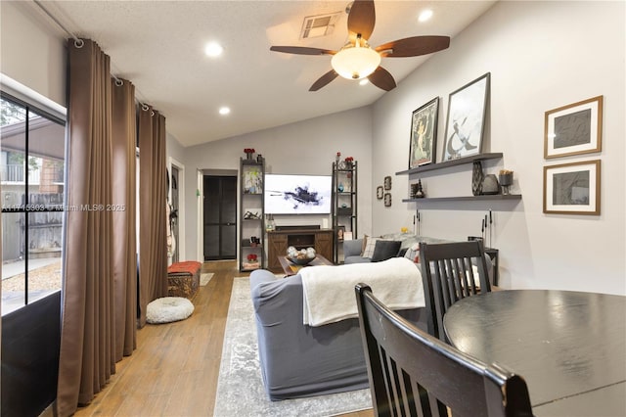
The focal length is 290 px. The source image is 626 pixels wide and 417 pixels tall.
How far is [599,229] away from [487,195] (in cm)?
99

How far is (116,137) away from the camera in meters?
2.42

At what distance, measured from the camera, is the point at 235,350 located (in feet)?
8.32

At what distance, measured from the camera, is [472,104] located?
3.50 metres

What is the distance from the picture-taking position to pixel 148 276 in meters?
3.07

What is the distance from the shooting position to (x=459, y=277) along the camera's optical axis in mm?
1570

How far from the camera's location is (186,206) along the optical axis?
5.67 m

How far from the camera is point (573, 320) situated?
3.61 feet

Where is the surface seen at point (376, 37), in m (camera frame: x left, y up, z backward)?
(-0.73, 1.97, -3.32)

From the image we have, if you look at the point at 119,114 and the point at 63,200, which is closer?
the point at 63,200

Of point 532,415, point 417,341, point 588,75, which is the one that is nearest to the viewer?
point 532,415

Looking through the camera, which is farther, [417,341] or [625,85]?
[625,85]

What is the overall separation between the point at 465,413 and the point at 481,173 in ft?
11.6

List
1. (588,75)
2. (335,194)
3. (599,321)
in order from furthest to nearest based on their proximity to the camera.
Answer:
(335,194) → (588,75) → (599,321)

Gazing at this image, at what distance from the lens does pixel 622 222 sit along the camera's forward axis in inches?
83.3

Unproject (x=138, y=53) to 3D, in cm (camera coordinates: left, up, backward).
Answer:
(133, 118, -218)

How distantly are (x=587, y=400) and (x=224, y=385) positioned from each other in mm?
2054

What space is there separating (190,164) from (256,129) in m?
1.49

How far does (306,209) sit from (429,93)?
122 inches

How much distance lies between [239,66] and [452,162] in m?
2.76

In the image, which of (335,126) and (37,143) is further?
(335,126)

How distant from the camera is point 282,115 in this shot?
202 inches

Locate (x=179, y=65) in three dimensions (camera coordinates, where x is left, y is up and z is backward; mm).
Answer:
(1151, 1235, -2477)
